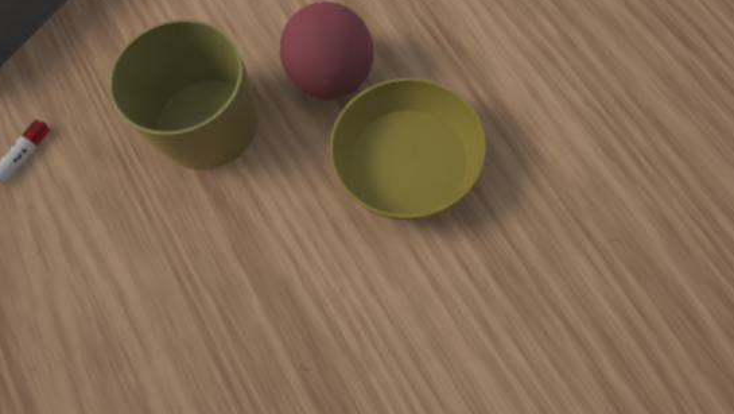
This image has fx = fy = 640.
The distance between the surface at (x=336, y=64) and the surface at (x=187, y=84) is 11.2 cm.
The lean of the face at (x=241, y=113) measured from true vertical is 4°.
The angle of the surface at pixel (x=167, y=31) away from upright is 2°.
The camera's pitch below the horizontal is 66°.
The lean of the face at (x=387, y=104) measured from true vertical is 29°.
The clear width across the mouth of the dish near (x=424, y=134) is 8.6 cm.
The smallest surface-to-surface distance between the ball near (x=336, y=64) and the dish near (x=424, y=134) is 0.7 cm.
